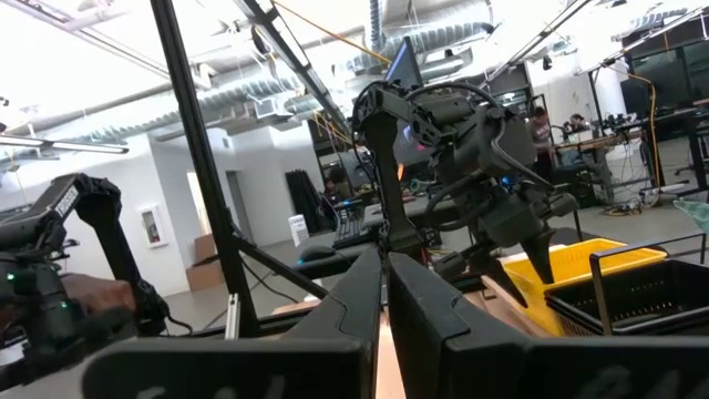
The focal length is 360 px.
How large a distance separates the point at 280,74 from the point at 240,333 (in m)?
3.982

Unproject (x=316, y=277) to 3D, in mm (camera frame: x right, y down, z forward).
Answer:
(-109, 229, 1090)

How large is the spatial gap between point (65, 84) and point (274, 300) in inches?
162.89

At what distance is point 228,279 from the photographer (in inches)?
30.81

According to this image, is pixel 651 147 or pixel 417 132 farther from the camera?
pixel 651 147

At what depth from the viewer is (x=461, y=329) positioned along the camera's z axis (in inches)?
2.39

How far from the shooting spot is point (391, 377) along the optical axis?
50.7 cm

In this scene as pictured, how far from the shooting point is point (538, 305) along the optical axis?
0.423 metres

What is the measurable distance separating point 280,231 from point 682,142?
15.293ft

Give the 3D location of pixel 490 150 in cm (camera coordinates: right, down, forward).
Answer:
(14.4, -5.4, 37.3)

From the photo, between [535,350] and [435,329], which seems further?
[435,329]

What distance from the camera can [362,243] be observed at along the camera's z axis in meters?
1.183

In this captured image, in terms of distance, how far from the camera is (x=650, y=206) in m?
3.540

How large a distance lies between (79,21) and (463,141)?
372.2 cm

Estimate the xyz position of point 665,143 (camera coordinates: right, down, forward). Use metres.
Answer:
(3.191, -0.595, 3.621)

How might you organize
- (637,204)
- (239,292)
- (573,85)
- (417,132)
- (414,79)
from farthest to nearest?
(573,85), (637,204), (414,79), (239,292), (417,132)

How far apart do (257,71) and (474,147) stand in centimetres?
428.4

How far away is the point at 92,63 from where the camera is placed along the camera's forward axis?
3.526 metres

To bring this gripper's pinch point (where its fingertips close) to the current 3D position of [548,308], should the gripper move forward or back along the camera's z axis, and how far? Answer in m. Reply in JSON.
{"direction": "forward", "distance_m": 0.294}

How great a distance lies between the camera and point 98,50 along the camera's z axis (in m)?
3.406

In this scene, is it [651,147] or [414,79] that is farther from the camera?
[651,147]

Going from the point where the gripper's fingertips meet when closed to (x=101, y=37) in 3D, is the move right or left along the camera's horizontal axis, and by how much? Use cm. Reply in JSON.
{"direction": "left", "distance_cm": 225.8}

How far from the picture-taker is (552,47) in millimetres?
4700

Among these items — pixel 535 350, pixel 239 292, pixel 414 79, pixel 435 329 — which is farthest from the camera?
pixel 414 79

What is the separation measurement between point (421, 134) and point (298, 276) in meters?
0.481

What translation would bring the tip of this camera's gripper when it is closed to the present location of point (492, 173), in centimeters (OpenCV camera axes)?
(13.9, -4.9, 27.2)

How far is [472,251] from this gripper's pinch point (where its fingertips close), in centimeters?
36.0
